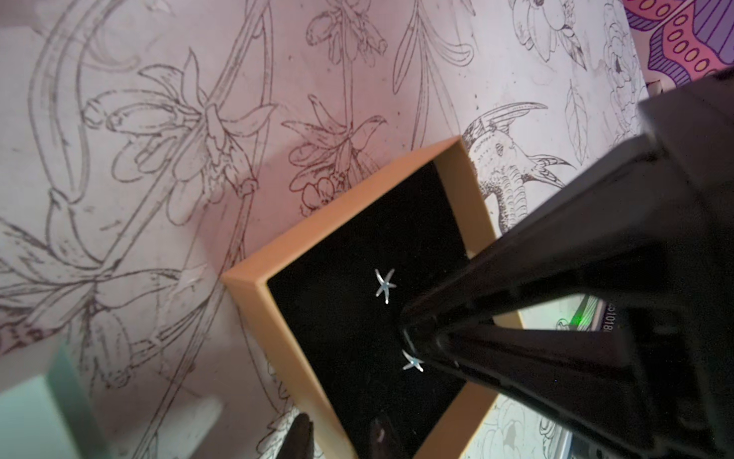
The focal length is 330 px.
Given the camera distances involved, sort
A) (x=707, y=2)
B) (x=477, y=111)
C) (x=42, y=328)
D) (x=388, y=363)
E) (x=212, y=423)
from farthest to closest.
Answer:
(x=707, y=2) → (x=477, y=111) → (x=388, y=363) → (x=212, y=423) → (x=42, y=328)

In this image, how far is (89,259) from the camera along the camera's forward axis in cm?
7.8

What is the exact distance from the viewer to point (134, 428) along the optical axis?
0.266ft

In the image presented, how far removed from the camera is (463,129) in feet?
0.59

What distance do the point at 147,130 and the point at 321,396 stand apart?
0.268 ft

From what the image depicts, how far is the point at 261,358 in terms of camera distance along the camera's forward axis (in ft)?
0.34

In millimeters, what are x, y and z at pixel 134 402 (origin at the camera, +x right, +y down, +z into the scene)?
(-61, 43, 82)

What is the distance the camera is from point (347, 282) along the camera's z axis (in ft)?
0.37

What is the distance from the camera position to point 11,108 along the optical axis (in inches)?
2.81

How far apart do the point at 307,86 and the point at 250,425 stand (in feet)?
0.36

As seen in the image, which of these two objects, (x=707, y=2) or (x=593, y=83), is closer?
(x=593, y=83)

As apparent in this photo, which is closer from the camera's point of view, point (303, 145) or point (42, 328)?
point (42, 328)

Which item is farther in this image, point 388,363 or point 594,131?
point 594,131

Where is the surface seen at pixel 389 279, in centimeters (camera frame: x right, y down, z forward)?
(0.8, 1.7, 12.2)

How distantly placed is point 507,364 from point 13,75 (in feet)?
0.47

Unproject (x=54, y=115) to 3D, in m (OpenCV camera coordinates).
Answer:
(-0.076, -0.026, 0.076)

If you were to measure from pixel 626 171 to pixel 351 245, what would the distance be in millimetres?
74

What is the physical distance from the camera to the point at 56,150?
0.08 meters

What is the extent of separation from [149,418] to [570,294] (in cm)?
10.6

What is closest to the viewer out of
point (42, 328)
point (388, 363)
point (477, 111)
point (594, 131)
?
point (42, 328)

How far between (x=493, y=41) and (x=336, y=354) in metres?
0.19

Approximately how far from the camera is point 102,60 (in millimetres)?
83

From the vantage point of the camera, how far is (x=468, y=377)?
4.19 inches
